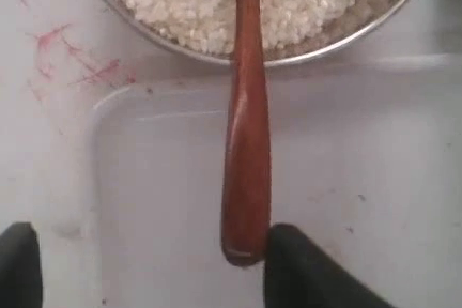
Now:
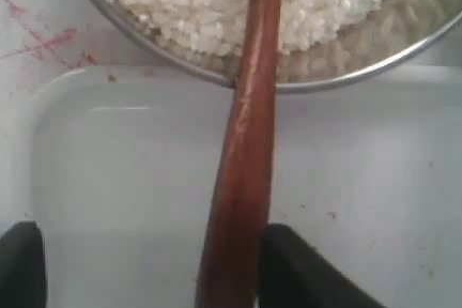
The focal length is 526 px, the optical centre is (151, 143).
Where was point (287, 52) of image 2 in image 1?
[281, 46]
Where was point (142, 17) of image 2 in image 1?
[162, 30]
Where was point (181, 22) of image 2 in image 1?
[192, 31]
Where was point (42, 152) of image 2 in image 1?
[100, 159]
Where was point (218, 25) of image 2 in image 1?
[221, 30]
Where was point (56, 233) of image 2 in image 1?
[117, 228]
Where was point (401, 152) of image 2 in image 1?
[416, 136]
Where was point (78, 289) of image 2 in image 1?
[140, 277]
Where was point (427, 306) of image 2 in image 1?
out of view
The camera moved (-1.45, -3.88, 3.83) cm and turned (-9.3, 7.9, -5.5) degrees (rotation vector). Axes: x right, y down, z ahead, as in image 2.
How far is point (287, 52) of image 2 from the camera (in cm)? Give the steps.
In image 1: (281, 46)
Lens distortion: small
Without the rotation = (281, 46) rotated by (9.3, -7.9, 5.5) degrees = (223, -32)
Parallax in y = -32 − 52 = -84 px
Pixels from centre = -32 − 143 = -175 px
Depth = (focal length × move down − pixels from centre × move ahead) ÷ parallax = (526 × (-3.88) − (-175) × 3.83) ÷ (-84) = (-2040.88 − (-670.25)) ÷ (-84) = -1370.63 ÷ (-84) = 16.3 cm
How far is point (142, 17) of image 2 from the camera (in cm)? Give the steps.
In image 1: (162, 30)
Lens distortion: small
Without the rotation = (162, 30) rotated by (9.3, -7.9, 5.5) degrees = (104, -66)
Parallax in y = -66 − 17 = -83 px
Pixels from centre = -66 − 143 = -209 px
Depth = (focal length × move down − pixels from centre × move ahead) ÷ parallax = (526 × (-3.88) − (-209) × 3.83) ÷ (-83) = (-2040.88 − (-800.47)) ÷ (-83) = -1240.41 ÷ (-83) = 14.9 cm
